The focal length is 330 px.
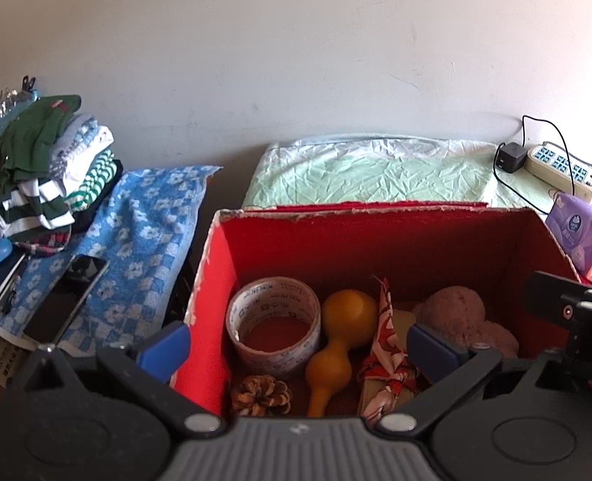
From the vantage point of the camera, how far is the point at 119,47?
1.683 ft

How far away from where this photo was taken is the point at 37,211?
0.418m

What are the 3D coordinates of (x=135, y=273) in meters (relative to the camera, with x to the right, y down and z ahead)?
(-0.219, 0.044, 0.418)

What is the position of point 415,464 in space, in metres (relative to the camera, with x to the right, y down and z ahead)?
(0.021, 0.039, 0.046)

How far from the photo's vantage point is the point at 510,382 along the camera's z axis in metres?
0.075

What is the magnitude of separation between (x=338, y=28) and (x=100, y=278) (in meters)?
0.544

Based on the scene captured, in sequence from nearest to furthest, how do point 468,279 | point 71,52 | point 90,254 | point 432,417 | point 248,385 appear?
point 432,417 < point 248,385 < point 468,279 < point 90,254 < point 71,52

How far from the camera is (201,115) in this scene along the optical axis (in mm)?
614

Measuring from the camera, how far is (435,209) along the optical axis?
25.5 cm

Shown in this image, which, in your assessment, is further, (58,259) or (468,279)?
(58,259)

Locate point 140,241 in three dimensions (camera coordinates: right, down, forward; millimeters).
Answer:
(-232, 1, 461)

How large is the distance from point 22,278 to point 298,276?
485mm

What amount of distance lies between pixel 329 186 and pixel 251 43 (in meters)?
0.294

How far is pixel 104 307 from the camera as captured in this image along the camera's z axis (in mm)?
373

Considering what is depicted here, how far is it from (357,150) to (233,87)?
25.9 cm

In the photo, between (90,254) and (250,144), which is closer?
(90,254)

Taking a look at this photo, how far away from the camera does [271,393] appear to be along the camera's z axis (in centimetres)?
24.1

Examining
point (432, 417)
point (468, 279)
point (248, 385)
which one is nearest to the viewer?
point (432, 417)

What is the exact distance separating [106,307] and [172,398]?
1.234 feet

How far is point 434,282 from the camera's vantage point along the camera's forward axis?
316mm

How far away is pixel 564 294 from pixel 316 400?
20.5 centimetres

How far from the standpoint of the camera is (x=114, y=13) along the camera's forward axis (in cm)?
46.1
